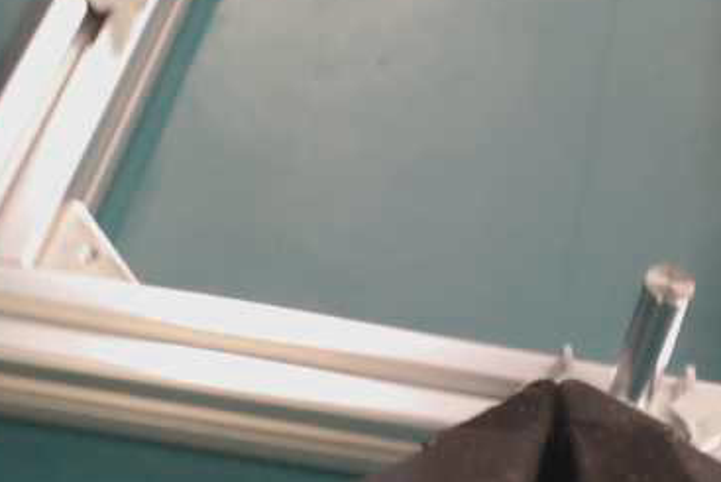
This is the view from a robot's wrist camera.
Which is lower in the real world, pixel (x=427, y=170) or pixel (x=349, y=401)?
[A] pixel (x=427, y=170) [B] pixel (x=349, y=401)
A

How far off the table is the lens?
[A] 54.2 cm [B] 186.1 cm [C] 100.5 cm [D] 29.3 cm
D

